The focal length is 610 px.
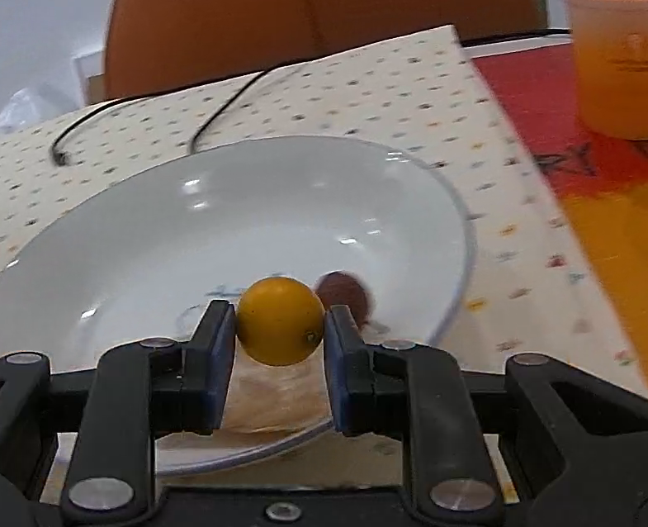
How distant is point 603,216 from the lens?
0.28m

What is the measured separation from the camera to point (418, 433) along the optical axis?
7.6 cm

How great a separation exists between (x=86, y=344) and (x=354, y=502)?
0.23 metres

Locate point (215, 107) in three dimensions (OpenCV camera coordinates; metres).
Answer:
(-0.088, -0.125, 0.481)

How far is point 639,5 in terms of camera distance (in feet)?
0.89

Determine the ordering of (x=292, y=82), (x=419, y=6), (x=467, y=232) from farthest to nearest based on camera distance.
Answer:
(x=419, y=6), (x=292, y=82), (x=467, y=232)

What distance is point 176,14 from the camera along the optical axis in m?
0.59

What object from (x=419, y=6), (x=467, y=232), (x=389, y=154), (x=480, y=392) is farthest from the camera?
(x=419, y=6)

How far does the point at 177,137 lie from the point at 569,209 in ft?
0.95

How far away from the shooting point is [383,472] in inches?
7.52

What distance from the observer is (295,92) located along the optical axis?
0.46 m

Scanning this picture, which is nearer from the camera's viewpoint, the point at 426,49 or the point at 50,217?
the point at 50,217

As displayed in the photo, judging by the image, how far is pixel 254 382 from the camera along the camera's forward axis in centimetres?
20.3

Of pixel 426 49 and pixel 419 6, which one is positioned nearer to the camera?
pixel 426 49

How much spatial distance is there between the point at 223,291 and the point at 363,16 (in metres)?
0.48

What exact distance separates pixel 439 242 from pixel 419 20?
0.49m

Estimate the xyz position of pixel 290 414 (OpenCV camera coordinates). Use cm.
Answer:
(-1.0, 4.9, 19.4)

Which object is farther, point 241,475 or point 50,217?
point 50,217

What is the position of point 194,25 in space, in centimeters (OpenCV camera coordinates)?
(-13.5, -24.7, 59.9)

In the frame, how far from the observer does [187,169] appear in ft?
1.04

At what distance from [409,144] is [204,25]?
0.35 m

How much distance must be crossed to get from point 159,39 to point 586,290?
1.660 feet

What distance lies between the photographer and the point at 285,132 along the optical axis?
40.7cm
